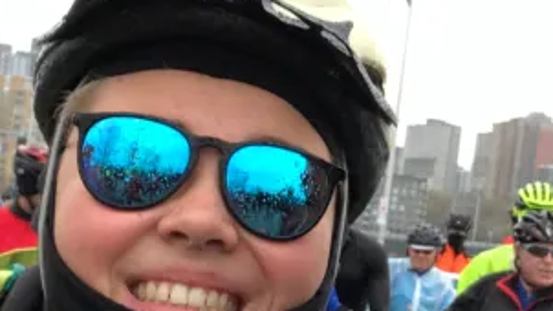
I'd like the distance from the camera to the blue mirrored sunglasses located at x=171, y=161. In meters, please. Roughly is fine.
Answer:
The blue mirrored sunglasses located at x=171, y=161 sits about 0.59m away.
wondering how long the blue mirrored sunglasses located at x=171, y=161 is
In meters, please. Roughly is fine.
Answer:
About 0.14m, I think.
